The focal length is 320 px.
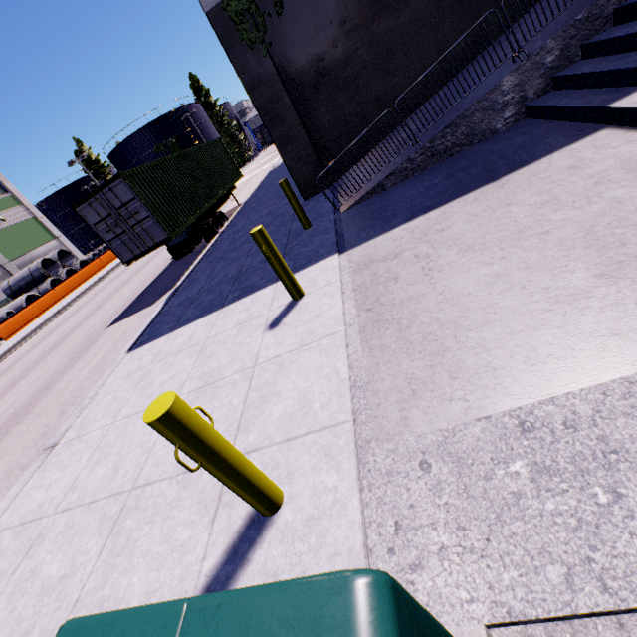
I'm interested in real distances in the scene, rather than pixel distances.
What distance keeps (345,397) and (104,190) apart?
11135 mm

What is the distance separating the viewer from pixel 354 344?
3418mm

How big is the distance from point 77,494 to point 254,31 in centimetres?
993

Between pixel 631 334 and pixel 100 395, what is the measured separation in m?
7.16

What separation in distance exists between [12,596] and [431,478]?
398cm

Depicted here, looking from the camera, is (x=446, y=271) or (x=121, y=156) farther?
(x=121, y=156)

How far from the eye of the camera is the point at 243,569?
2.11m

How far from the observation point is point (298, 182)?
9.79 m

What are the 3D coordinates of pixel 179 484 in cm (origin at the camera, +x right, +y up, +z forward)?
(-132, -157, 302)

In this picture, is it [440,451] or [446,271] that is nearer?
[440,451]

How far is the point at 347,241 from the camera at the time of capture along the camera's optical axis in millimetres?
5809

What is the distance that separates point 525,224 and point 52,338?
62.5ft

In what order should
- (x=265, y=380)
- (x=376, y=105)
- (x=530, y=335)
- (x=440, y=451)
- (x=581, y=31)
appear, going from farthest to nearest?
1. (x=376, y=105)
2. (x=581, y=31)
3. (x=265, y=380)
4. (x=530, y=335)
5. (x=440, y=451)

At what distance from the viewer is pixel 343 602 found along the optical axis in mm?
815

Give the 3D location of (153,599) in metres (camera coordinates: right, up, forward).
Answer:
(-1.16, -1.99, 2.25)

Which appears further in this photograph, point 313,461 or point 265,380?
point 265,380

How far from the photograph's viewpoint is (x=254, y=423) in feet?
10.4

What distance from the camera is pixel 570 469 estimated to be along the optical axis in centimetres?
172

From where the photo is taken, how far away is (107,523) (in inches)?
121

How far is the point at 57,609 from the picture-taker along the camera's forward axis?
2.59 meters

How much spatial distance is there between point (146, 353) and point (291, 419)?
456 cm

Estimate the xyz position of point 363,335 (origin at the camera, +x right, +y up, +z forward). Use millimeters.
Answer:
(492, -189, 3459)

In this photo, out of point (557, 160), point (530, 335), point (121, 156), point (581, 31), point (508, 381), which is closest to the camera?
point (508, 381)
